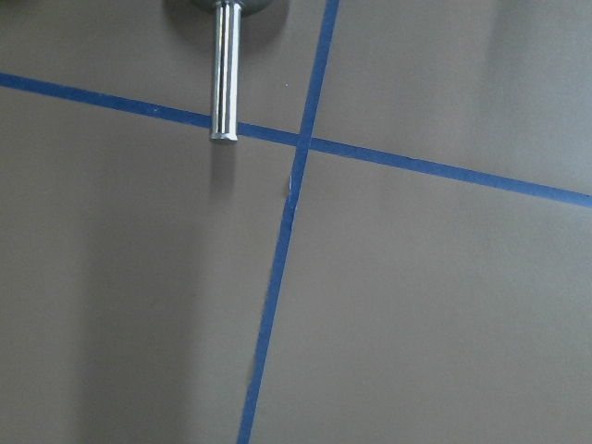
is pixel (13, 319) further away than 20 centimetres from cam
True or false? true
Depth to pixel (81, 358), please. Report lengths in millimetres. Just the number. 339
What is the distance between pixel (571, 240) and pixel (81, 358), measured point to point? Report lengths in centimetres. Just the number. 41.5
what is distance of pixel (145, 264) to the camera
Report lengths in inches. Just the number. 13.3
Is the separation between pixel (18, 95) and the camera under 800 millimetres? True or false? true
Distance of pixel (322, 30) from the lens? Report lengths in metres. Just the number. 0.338
